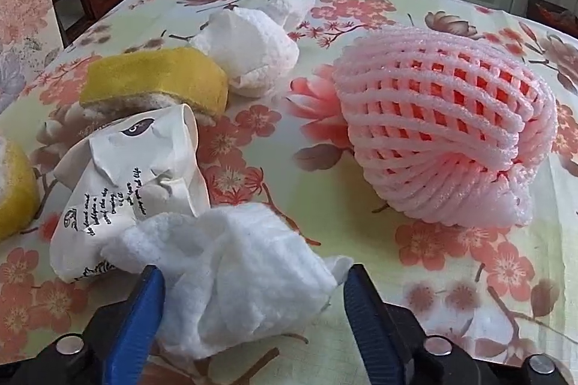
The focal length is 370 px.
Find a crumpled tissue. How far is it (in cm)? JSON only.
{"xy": [240, 285], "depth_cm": 10.3}
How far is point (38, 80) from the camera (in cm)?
25.8
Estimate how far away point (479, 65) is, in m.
0.110
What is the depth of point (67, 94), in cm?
24.1
